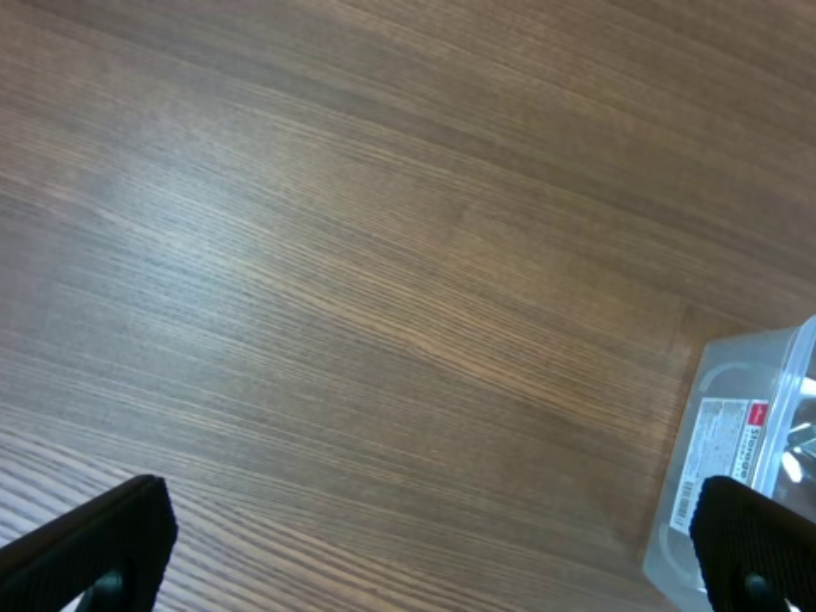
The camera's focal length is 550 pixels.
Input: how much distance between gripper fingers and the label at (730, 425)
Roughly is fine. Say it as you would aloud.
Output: Twenty-seven centimetres
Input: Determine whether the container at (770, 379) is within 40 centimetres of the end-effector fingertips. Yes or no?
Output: Yes
